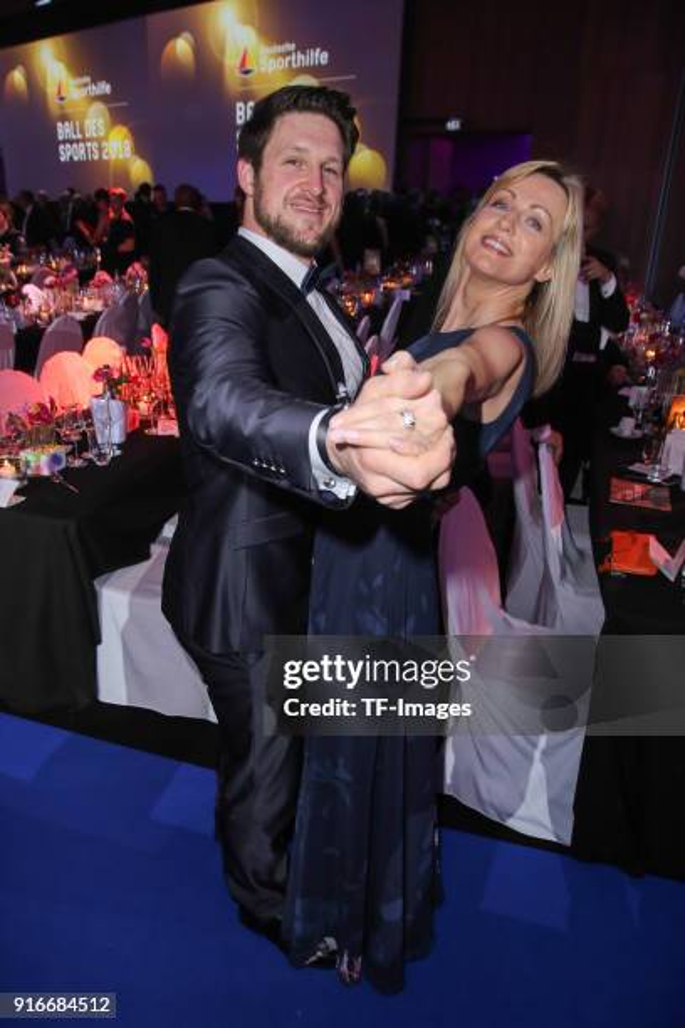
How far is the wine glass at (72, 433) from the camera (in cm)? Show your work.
Edges: (72, 408), (72, 465)
Physical size ≈ 20.6 cm
Size in the image = 465 - 408 = 57 px
Focal length ≈ 700 px
Distance = focal length × physical size / size in the image = 700 × 20.6 / 57 = 253.0 cm
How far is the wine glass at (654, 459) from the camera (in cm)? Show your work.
Edges: (655, 429), (652, 482)
Physical size ≈ 20.7 cm
Size in the image = √((655 - 652)² + (482 - 429)²) = 53 px
Distance = focal length × physical size / size in the image = 700 × 20.7 / 53 = 273.4 cm
